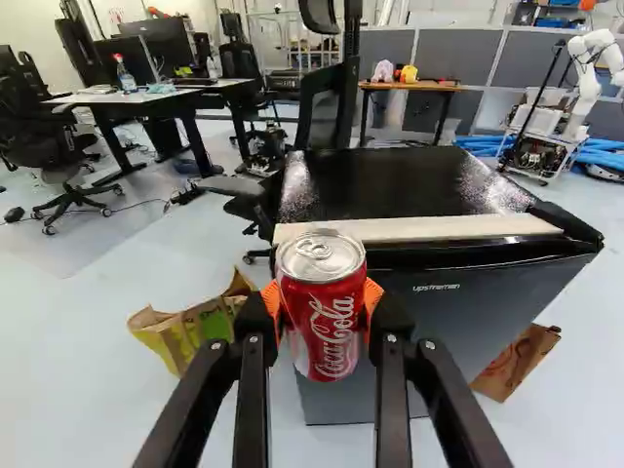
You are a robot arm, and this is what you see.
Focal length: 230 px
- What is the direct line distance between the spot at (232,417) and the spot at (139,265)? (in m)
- 1.117 m
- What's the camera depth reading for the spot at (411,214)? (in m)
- 0.390 m
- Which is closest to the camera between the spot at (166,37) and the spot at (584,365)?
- The spot at (584,365)
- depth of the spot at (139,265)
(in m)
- 1.435 m
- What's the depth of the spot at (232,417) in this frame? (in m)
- 0.833 m
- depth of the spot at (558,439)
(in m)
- 0.764 m
